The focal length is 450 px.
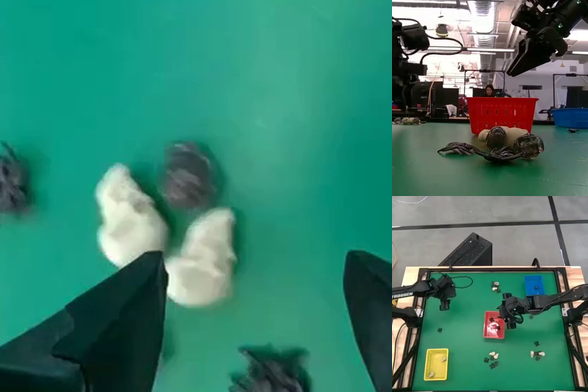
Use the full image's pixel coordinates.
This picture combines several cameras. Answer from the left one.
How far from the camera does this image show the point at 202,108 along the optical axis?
0.137 metres

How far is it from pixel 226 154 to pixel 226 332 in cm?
5.4

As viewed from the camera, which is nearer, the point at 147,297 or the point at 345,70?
the point at 147,297

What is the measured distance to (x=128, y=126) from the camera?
0.477 feet

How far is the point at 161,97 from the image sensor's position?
0.464 ft

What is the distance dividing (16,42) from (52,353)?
128 mm

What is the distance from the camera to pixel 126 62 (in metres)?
0.145

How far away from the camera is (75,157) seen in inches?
5.99

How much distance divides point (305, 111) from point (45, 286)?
4.11 inches

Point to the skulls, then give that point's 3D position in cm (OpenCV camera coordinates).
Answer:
[128, 221], at (-2.0, 0.8, 13.5)

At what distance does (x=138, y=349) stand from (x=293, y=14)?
9.9cm

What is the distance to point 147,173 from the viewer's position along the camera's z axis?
14.4 cm

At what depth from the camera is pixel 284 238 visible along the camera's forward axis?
13.1cm

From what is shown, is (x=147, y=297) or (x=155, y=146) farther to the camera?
(x=155, y=146)

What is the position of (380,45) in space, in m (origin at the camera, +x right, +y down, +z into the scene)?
(0.050, -0.041, 0.121)

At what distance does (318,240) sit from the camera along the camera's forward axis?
128 mm

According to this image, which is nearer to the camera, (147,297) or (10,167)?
(147,297)

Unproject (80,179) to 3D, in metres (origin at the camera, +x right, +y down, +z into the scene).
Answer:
(-0.038, -0.005, 0.152)
